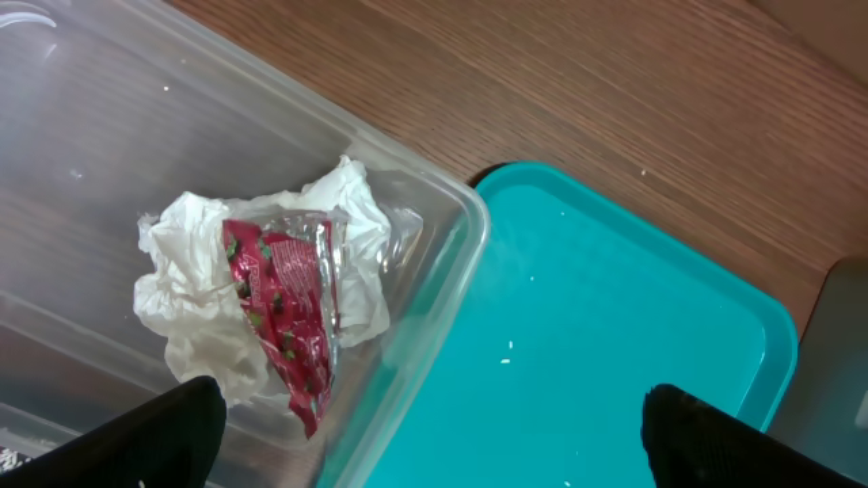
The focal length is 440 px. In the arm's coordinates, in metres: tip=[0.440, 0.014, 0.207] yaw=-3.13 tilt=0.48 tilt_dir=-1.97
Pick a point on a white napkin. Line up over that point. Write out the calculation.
White napkin: at (185, 300)
Where the gripper would land: (374, 293)
Offset right in the picture: about -0.105 m
Offset up in the picture: about -0.002 m
Picture right, in the arm's axes = (cos(yaw), sin(yaw)) = (cos(-3.13), sin(-3.13)) = (-1.000, -0.012)
Picture up, in the arm's axes = (-sin(yaw), cos(yaw)) = (0.012, -1.000)
Move = offset right * picture right + offset up * picture up = -0.105 * (-1.000, -0.012) + (-0.002) * (0.012, -1.000) = (0.105, 0.003) m
New position = tip + move = (0.440, 0.014) + (0.105, 0.003) = (0.545, 0.017) m
Distance to move = sqrt(0.105^2 + 0.003^2) = 0.105 m
Lined up to begin with (within 0.02 m)? 0.105 >= 0.02, so no
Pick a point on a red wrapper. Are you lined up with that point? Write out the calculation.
Red wrapper: at (281, 258)
Where the gripper would land: (374, 293)
Offset right in the picture: about -0.051 m
Offset up in the picture: about 0.023 m
Picture right, in the arm's axes = (cos(yaw), sin(yaw)) = (cos(-3.13), sin(-3.13)) = (-1.000, -0.012)
Picture up, in the arm's axes = (-sin(yaw), cos(yaw)) = (0.012, -1.000)
Move = offset right * picture right + offset up * picture up = -0.051 * (-1.000, -0.012) + 0.023 * (0.012, -1.000) = (0.051, -0.022) m
New position = tip + move = (0.440, 0.014) + (0.051, -0.022) = (0.491, -0.008) m
Distance to move = sqrt(0.051^2 + (-0.022)^2) = 0.056 m
Lined up (within 0.02 m)? 0.056 >= 0.02, so no
